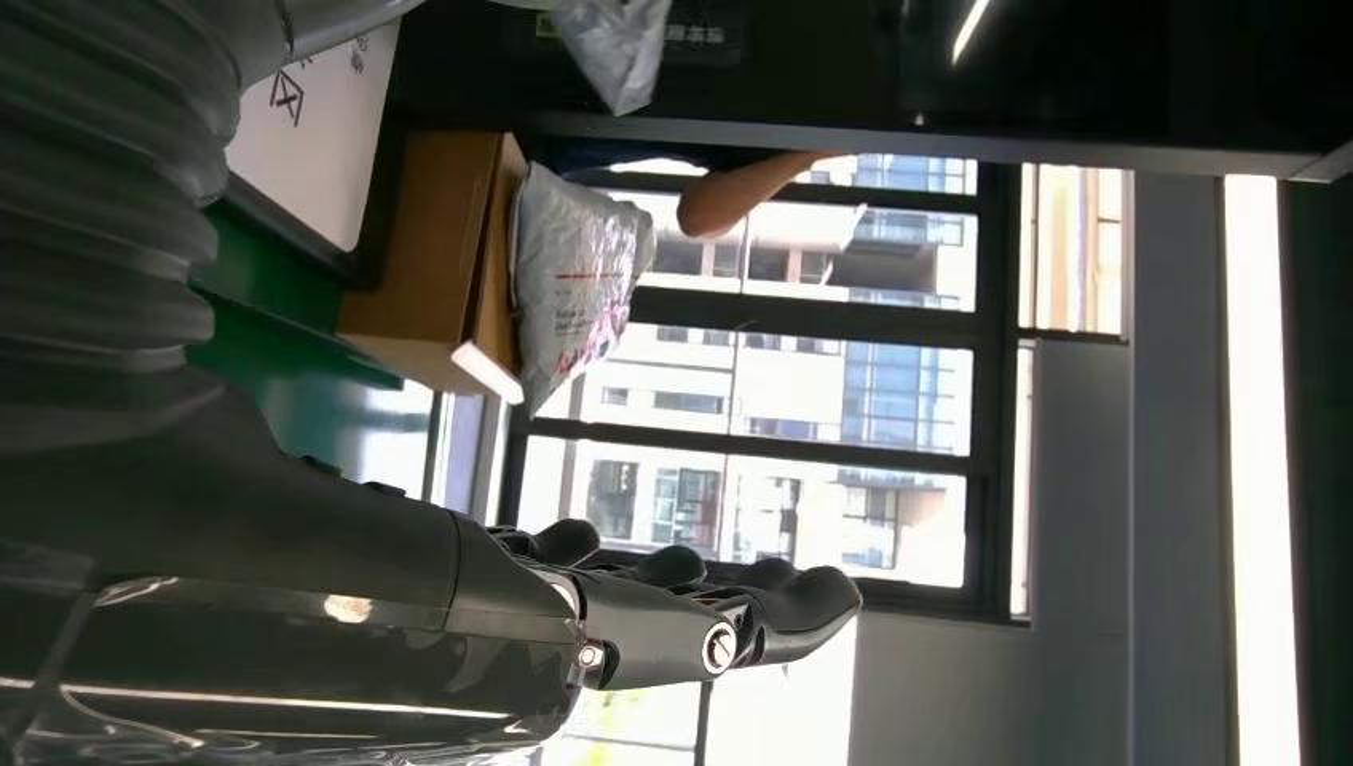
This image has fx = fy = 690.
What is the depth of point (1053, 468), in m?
2.964
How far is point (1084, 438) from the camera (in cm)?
295.3
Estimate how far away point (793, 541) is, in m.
3.304
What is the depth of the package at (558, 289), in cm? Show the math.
True span ≈ 21.1 cm
Edge pixels: (521, 380), (598, 194)
Span in pixels = sqrt((598 - 521)^2 + (380 - 194)^2) = 201 px
Depth = focal length * true span / span in pixels = 690 * 21.1 / 201 = 72.4 cm
